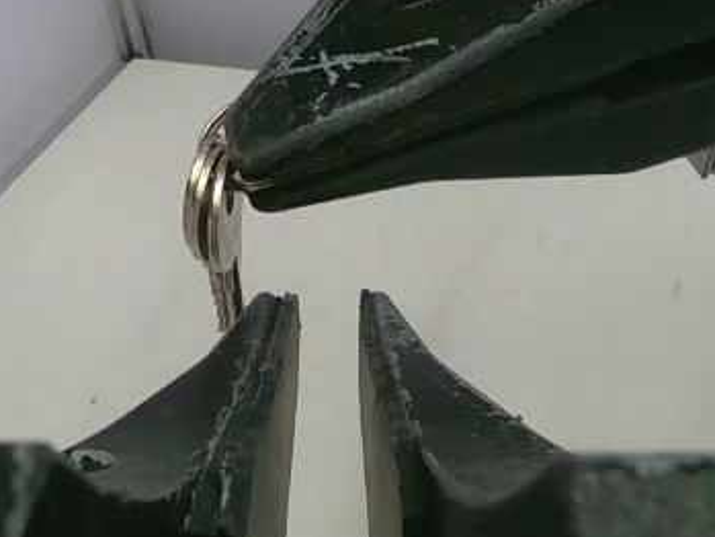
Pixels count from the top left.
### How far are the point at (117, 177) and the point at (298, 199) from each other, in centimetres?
58.3 cm

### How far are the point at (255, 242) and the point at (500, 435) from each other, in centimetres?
52.7 cm

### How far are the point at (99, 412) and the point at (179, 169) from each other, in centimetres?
24.6 cm

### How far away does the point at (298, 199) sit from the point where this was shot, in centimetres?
12.4 cm

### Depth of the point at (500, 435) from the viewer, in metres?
0.084 m

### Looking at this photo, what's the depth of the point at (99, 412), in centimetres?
49.9 cm

